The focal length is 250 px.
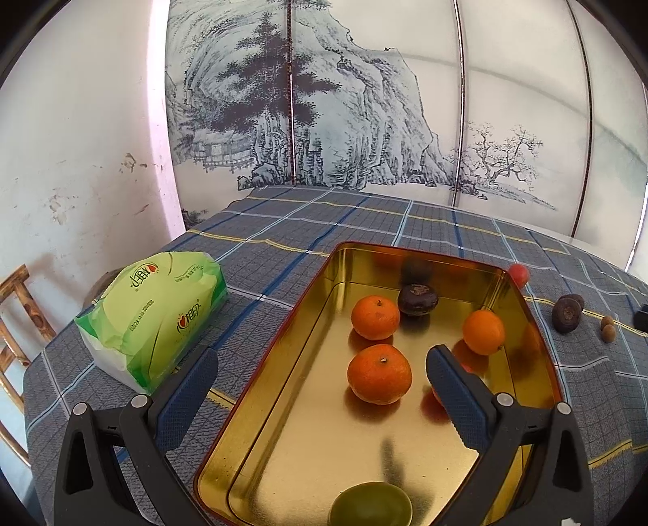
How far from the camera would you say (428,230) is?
1.304 ft

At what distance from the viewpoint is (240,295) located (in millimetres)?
248

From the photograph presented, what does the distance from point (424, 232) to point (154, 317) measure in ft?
1.301

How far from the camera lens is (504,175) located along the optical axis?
554mm

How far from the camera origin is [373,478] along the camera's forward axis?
0.340ft

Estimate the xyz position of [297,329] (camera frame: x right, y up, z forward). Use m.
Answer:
(-0.016, -0.037, 0.165)

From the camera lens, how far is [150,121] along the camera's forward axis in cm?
64.8

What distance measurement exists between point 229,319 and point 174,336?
66 millimetres

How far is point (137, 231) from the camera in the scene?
74.9 centimetres

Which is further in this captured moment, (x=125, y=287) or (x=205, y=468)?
(x=125, y=287)

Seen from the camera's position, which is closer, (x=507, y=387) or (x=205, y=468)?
(x=205, y=468)

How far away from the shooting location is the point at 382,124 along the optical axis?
58.6cm

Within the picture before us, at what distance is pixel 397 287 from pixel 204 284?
0.187 m

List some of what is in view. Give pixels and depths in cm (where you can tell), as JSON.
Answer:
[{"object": "gold-lined tin", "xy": [284, 364], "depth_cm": 15.1}, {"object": "green tissue pack", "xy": [158, 312], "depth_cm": 14.9}, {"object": "small green bowl", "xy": [371, 504]}]

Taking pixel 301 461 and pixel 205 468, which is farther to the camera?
pixel 301 461

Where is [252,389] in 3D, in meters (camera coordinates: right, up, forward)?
(-0.034, -0.057, 0.111)

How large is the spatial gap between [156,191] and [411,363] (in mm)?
1041

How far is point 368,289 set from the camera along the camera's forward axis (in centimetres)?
25.6
